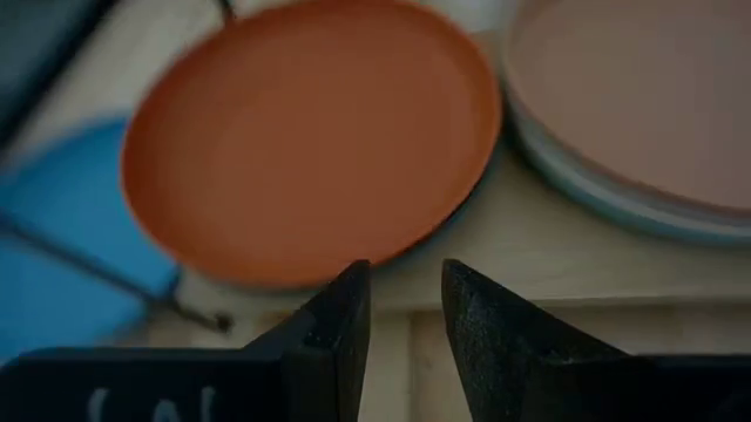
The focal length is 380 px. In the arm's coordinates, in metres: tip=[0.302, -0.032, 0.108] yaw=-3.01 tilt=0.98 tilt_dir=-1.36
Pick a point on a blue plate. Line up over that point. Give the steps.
Blue plate: at (63, 310)
Spot straight below the gripper: (425, 375)
Gap right in the image ≈ -0.231 m
Gap up in the image ≈ 0.046 m
Image right, in the arm's axes = (cos(yaw), sin(yaw)) = (cos(-3.01), sin(-3.01)) = (-0.991, -0.131)
Image up, in the arm's axes = (-sin(yaw), cos(yaw)) = (0.131, -0.991)
Move = gap right × image right + gap up × image up = -0.231 × (-0.991, -0.131) + 0.046 × (0.131, -0.991) = (0.235, -0.015) m
Target = tip + move = (0.302, -0.032) + (0.235, -0.015) = (0.537, -0.047) m
Length of the move = √(0.235² + (-0.015)²) = 0.235 m
Lined up to begin with (within 0.02 m)? 0.235 ≥ 0.02, so no
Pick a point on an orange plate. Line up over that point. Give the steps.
Orange plate: at (317, 124)
Spot straight below the gripper: (425, 375)
Gap right in the image ≈ -0.052 m
Gap up in the image ≈ 0.126 m
Image right, in the arm's axes = (cos(yaw), sin(yaw)) = (cos(-3.01), sin(-3.01)) = (-0.991, -0.131)
Image up, in the arm's axes = (-sin(yaw), cos(yaw)) = (0.131, -0.991)
Move = gap right × image right + gap up × image up = -0.052 × (-0.991, -0.131) + 0.126 × (0.131, -0.991) = (0.068, -0.118) m
Target = tip + move = (0.302, -0.032) + (0.068, -0.118) = (0.370, -0.150) m
Length of the move = √(0.068² + (-0.118)²) = 0.136 m
Lined up to begin with (within 0.02 m)? 0.136 ≥ 0.02, so no
